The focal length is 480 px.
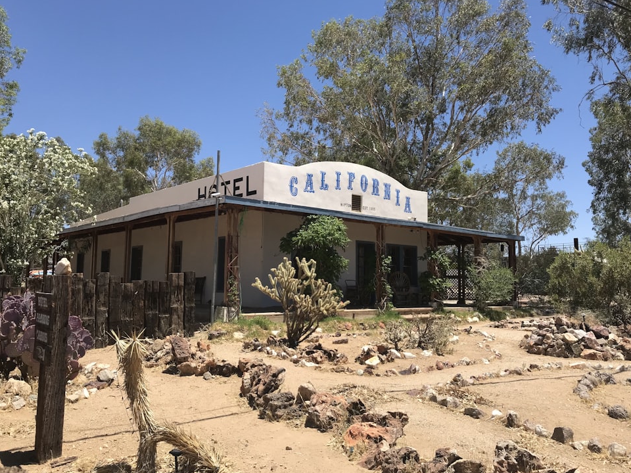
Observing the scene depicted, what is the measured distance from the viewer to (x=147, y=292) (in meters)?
9.68

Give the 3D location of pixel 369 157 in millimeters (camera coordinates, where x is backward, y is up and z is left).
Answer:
(-31506, 5128, -3540)

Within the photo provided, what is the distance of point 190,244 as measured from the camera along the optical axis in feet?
54.0

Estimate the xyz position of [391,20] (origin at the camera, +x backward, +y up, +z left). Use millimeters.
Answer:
(-28242, 12608, -4432)

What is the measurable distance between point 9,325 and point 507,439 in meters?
5.73

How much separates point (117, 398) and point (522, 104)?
27791mm

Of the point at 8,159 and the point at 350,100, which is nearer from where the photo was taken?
the point at 8,159

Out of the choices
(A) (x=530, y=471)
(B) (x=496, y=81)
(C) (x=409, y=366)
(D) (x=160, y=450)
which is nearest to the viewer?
(A) (x=530, y=471)

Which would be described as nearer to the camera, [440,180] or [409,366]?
[409,366]

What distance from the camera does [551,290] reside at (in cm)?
1555

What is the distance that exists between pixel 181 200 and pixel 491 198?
21.8m

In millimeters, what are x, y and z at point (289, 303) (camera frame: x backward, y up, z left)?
(-10268, -1439, 555)

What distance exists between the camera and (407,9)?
90.9 ft

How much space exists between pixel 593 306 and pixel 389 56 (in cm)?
1847

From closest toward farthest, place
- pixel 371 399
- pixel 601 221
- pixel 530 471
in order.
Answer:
pixel 530 471 < pixel 371 399 < pixel 601 221

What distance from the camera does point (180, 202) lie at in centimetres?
1812

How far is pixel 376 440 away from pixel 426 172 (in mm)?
28040

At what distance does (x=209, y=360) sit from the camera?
696cm

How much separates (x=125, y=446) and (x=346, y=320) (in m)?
9.04

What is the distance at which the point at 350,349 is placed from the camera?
948 cm

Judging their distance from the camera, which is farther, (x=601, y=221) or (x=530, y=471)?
(x=601, y=221)

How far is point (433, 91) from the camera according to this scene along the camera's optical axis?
28419mm

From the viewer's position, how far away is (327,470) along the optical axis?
12.2 feet
